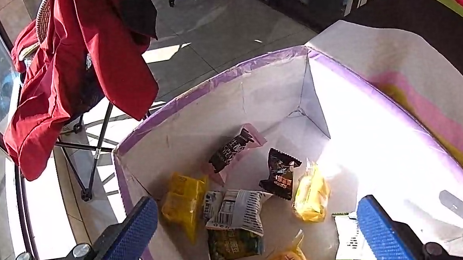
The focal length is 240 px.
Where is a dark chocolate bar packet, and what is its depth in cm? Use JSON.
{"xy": [279, 183], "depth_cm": 27.8}
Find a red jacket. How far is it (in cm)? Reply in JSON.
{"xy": [84, 19], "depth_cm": 29.9}
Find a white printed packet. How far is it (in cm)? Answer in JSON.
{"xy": [240, 210], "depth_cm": 24.9}
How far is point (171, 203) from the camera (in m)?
0.245
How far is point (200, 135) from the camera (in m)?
0.268
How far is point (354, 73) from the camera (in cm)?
24.4
